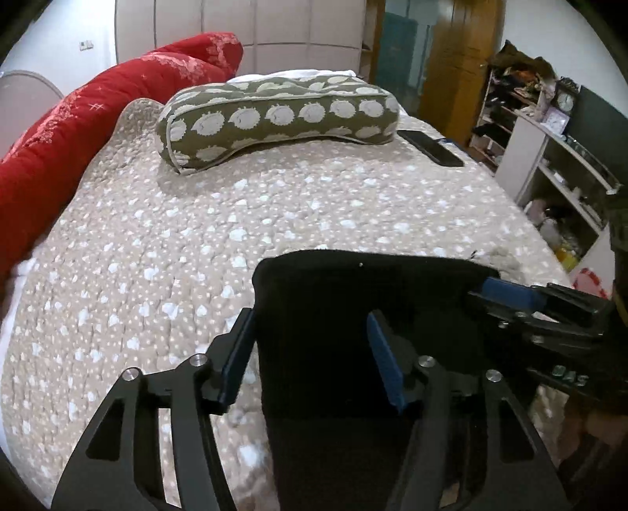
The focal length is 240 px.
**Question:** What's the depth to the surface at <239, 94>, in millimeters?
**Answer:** ~287 millimeters

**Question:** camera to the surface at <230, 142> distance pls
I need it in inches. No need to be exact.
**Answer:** ~12 inches

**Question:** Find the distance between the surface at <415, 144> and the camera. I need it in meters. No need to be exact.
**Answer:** ~0.42 meters

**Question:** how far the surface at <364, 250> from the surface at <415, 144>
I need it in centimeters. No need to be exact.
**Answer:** ~34 centimeters

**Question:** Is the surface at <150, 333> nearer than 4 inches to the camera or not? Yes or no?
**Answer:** No

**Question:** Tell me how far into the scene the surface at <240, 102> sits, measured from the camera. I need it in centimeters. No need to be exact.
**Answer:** ~28 centimeters

